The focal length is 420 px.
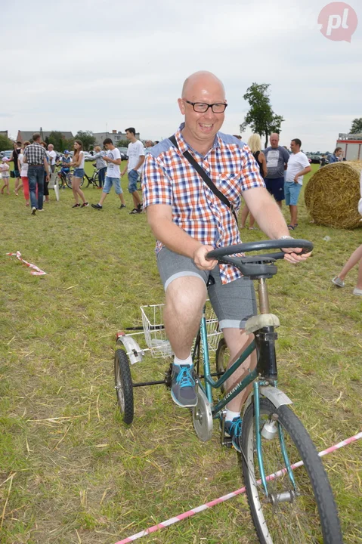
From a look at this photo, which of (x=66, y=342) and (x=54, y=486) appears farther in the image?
(x=66, y=342)

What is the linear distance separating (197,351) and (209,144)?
1496 mm

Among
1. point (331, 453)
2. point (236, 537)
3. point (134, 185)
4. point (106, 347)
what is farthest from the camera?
point (134, 185)

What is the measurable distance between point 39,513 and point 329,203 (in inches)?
394

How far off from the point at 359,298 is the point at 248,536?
4286 millimetres

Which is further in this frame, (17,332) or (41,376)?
(17,332)

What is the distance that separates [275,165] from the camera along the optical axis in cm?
993

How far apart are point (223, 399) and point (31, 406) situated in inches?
70.1

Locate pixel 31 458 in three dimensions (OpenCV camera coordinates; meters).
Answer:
(-1.03, 1.28, 2.88)

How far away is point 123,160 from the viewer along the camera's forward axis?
4759 centimetres

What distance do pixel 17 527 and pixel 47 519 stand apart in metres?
0.16

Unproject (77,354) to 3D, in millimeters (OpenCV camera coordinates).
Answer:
(-1054, 842, 4281)

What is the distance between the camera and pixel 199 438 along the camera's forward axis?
2.97 meters

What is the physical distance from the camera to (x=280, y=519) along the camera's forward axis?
6.84 feet

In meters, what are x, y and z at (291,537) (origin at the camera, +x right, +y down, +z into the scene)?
(0.53, 1.28, 2.04)

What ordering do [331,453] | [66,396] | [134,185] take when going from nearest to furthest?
[331,453] → [66,396] → [134,185]

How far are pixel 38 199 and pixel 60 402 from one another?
10660 mm

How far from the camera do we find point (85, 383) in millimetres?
3805

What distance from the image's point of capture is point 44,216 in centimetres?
1230

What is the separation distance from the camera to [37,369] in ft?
13.1

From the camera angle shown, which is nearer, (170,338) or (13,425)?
(170,338)

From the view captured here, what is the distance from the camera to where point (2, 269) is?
6.97 meters

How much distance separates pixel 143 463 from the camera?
9.33 feet
